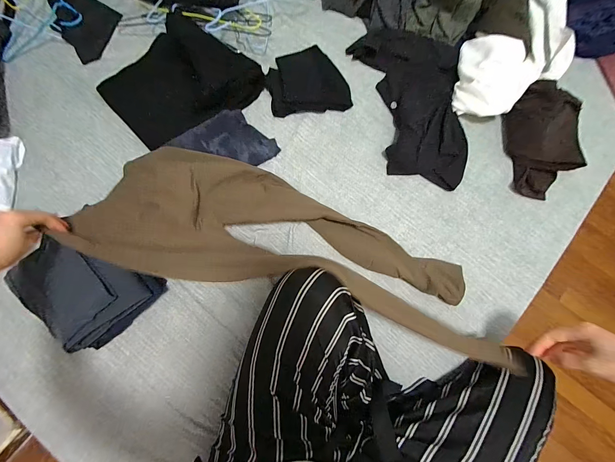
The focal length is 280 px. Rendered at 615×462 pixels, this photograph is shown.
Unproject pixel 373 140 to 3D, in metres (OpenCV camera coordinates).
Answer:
(0.154, -0.210, 0.644)

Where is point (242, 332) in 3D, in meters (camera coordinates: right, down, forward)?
(-0.130, 0.203, 0.554)

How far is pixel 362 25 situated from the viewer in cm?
69.2

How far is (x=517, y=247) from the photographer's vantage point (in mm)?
583

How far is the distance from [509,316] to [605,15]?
737 mm

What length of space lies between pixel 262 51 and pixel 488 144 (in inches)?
22.93

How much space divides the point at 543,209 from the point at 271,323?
62.0cm

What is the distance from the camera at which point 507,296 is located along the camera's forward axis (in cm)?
56.4

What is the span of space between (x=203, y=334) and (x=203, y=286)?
0.308 ft

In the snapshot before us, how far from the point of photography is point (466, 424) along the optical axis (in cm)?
43.4

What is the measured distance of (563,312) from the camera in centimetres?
94.5

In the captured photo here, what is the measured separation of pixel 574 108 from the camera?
1.887 ft

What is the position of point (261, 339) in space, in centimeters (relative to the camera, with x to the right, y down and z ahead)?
(-7.0, 16.6, 42.5)

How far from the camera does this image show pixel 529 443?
41.8 cm

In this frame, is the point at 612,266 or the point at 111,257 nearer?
the point at 111,257

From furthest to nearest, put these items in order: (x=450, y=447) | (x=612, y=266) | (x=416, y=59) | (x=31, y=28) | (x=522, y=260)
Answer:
(x=612, y=266) → (x=31, y=28) → (x=416, y=59) → (x=522, y=260) → (x=450, y=447)

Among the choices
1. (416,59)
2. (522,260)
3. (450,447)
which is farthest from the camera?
(416,59)

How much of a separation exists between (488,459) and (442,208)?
0.430 m

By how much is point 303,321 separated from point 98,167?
586 mm

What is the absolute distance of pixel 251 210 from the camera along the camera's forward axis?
1.906 ft

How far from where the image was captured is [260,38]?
27.68 inches

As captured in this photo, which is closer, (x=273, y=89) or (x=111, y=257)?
(x=111, y=257)

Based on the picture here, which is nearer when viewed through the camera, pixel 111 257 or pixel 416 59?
pixel 111 257
